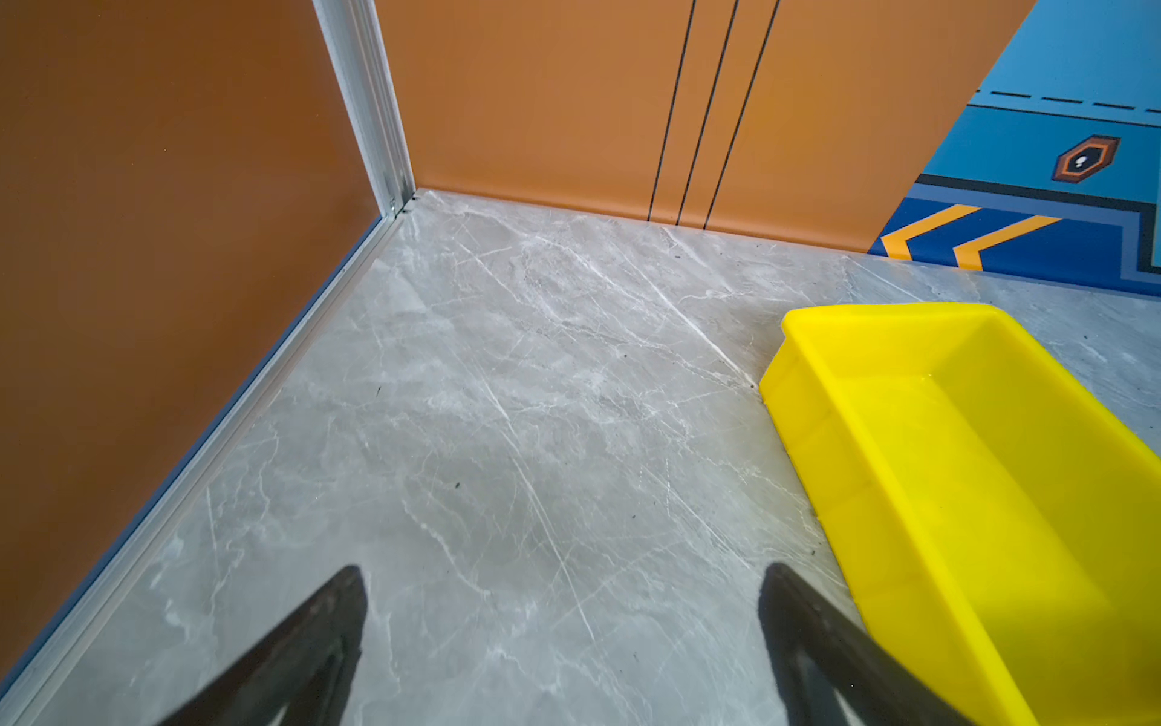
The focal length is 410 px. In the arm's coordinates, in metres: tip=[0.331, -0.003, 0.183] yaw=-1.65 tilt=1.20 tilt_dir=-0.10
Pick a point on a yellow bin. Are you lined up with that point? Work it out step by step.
Yellow bin: pixel (981, 485)
Spot straight below the gripper: (547, 682)
Error right in the picture ≈ 0.317 m
Error up in the picture ≈ 0.107 m
Picture right, in the arm's axes = (cos(yaw), sin(yaw)) = (cos(-1.65), sin(-1.65)) = (-0.079, -0.997)
Picture up, in the arm's axes = (-sin(yaw), cos(yaw)) = (0.997, -0.079)
Move = error right * picture right + error up * picture up = 0.317 * (-0.079, -0.997) + 0.107 * (0.997, -0.079) = (0.082, -0.325) m
Target = tip + move = (0.331, -0.003) + (0.082, -0.325) = (0.413, -0.328) m
Length of the move = sqrt(0.082^2 + (-0.325)^2) = 0.335 m
Lined up (within 0.02 m)? 0.335 >= 0.02, so no
